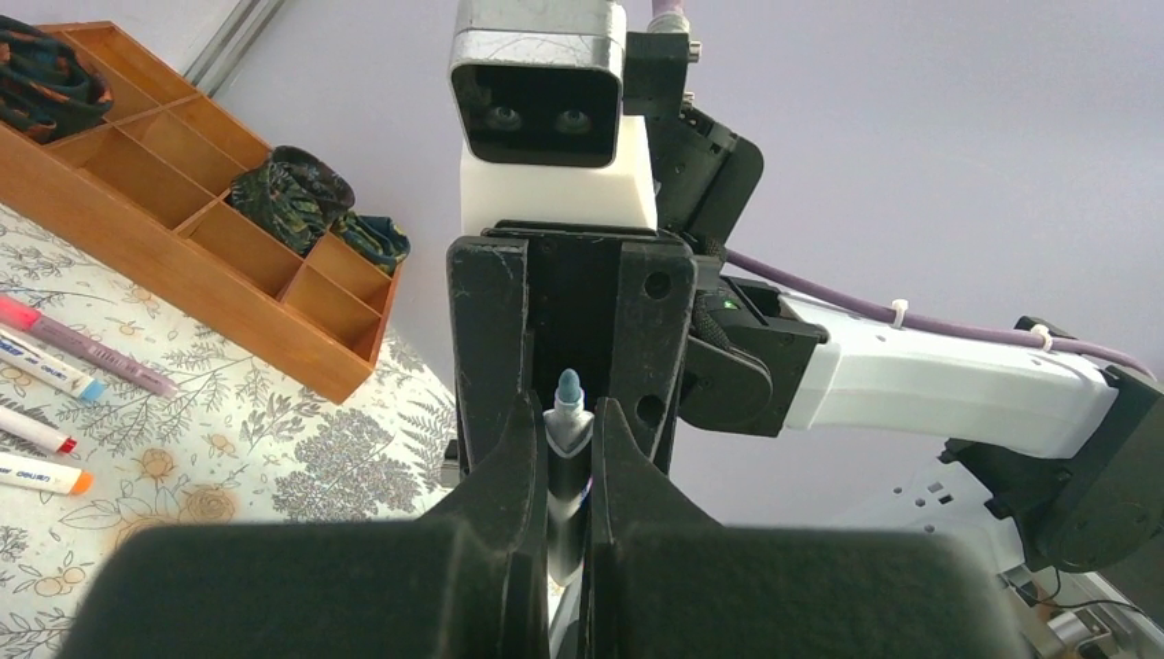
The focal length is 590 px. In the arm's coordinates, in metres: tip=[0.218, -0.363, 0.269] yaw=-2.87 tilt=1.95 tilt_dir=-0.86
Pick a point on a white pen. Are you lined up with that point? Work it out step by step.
White pen: pixel (22, 353)
Going straight down, the gripper lands: below the picture
Gap right in the picture ≈ -0.179 m
Gap up in the picture ≈ 0.164 m
Picture right, in the arm's axes = (cos(yaw), sin(yaw)) = (cos(-2.87), sin(-2.87)) = (-0.963, -0.268)
Picture up, in the arm's axes = (-sin(yaw), cos(yaw)) = (0.268, -0.963)
Move = gap right * picture right + gap up * picture up = -0.179 * (-0.963, -0.268) + 0.164 * (0.268, -0.963) = (0.216, -0.110) m
New position = tip + move = (0.218, -0.363) + (0.216, -0.110) = (0.434, -0.473) m
Length of the move = sqrt(0.216^2 + (-0.110)^2) = 0.242 m
Lined up (within 0.02 m)? 0.242 >= 0.02, so no
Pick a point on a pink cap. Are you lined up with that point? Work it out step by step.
Pink cap: pixel (18, 316)
Going straight down, the gripper lands: below the picture
Gap right in the picture ≈ -0.200 m
Gap up in the picture ≈ 0.182 m
Picture right, in the arm's axes = (cos(yaw), sin(yaw)) = (cos(-2.87), sin(-2.87)) = (-0.963, -0.268)
Picture up, in the arm's axes = (-sin(yaw), cos(yaw)) = (0.268, -0.963)
Move = gap right * picture right + gap up * picture up = -0.200 * (-0.963, -0.268) + 0.182 * (0.268, -0.963) = (0.241, -0.122) m
New position = tip + move = (0.218, -0.363) + (0.241, -0.122) = (0.459, -0.485) m
Length of the move = sqrt(0.241^2 + (-0.122)^2) = 0.270 m
Lined up (within 0.02 m)? 0.270 >= 0.02, so no
